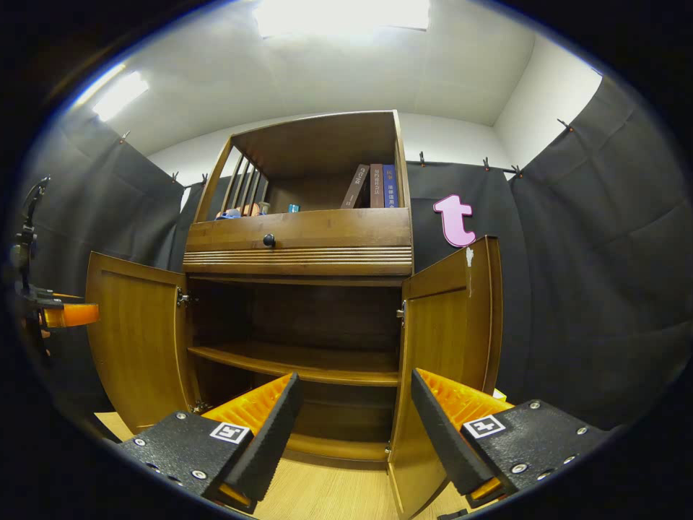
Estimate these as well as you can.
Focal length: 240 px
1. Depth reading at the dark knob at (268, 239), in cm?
Around 46.5 centimetres.
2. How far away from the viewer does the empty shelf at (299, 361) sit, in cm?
It's roughly 57.1 centimetres from the lens.
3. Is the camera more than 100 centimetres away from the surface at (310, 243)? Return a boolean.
false
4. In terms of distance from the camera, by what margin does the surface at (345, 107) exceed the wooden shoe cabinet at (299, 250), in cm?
About 153.4 centimetres.
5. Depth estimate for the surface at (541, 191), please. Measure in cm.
I'd say 80.5 centimetres.
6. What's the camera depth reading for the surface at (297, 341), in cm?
Somewhere near 82.9 centimetres.
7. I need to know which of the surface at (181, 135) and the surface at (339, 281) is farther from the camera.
Probably the surface at (181, 135).
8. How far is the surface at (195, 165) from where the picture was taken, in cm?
I'd say 192.0 centimetres.
